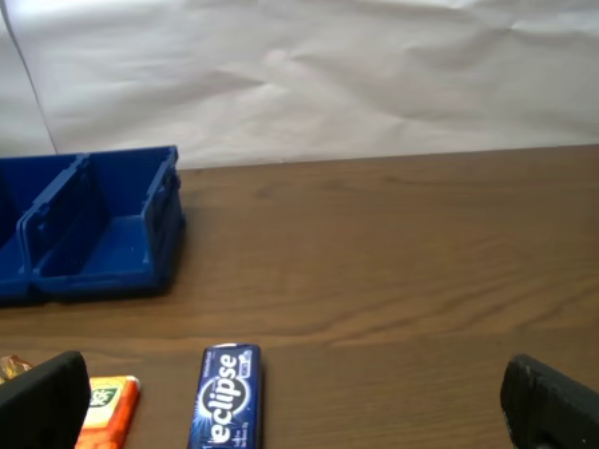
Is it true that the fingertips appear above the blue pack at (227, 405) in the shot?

Yes

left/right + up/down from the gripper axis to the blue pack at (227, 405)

0.043 m to the left / 0.143 m down

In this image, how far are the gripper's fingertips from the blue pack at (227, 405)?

About 0.180 m

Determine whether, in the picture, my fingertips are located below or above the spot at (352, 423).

Above

